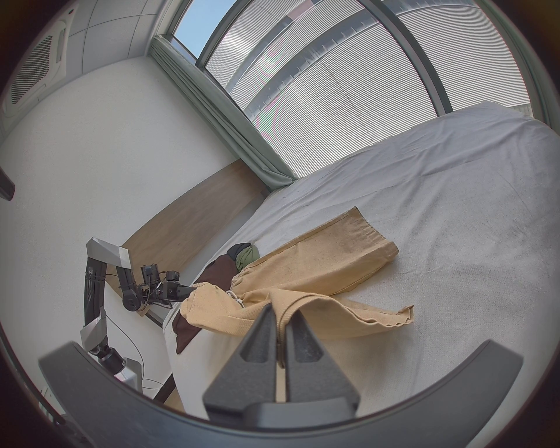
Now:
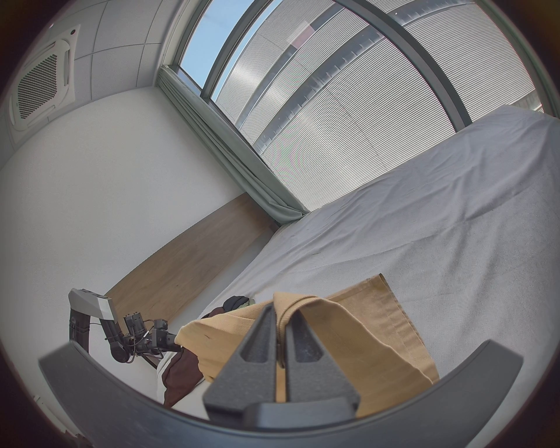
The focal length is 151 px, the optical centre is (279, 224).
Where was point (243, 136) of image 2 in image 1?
[236, 104]
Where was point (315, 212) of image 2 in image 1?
[304, 178]
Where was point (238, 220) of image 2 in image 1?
[232, 184]
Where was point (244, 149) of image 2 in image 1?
[239, 117]
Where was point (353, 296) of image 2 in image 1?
[337, 223]
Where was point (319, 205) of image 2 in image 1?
[308, 172]
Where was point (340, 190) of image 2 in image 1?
[328, 159]
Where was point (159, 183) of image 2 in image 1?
[156, 149]
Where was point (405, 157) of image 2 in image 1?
[389, 133]
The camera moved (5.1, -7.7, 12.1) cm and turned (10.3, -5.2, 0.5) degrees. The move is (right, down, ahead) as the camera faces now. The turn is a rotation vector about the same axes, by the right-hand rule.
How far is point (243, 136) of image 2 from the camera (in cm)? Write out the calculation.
Same point in image 1: (236, 104)
Lens distortion: too large to triangulate
Depth ~ 126.4 cm
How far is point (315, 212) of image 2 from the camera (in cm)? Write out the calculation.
Same point in image 1: (304, 178)
Lens distortion: small
Corrected for the turn = (304, 178) rotated by (-10.3, 5.2, -0.5) degrees = (317, 206)
Parallax in y = 206 - 212 = -6 px, too small to triangulate
Depth ~ 110.9 cm
